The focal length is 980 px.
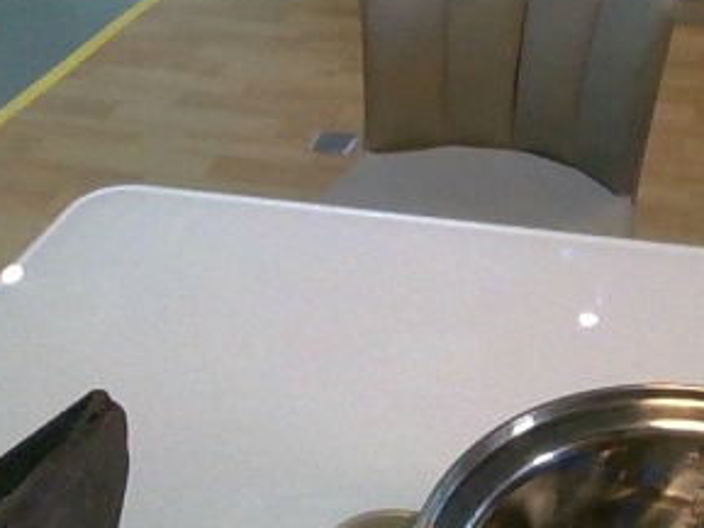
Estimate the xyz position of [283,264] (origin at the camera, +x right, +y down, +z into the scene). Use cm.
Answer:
(-5.3, 0.0, 78.5)

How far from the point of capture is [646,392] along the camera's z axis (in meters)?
0.424

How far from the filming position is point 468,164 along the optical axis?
154.9cm

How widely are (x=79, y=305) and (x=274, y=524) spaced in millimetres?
270

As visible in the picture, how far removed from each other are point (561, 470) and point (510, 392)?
248 millimetres

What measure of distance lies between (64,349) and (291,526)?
23.7 centimetres

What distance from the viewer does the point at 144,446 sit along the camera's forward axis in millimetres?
613

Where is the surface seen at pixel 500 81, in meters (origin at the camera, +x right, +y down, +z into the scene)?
(0.241, -0.294, 1.545)

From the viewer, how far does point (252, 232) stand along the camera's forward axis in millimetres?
824

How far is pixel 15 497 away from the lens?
0.084m

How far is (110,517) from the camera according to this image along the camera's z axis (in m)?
0.100

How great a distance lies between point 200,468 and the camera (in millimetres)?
597

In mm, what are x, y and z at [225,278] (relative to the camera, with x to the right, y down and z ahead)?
(-97, 11, 767)

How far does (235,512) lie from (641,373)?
0.292m

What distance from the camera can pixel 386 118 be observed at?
1.557 meters

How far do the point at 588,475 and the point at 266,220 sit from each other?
0.480m

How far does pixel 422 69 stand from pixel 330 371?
94.8 centimetres

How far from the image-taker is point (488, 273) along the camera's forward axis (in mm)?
766
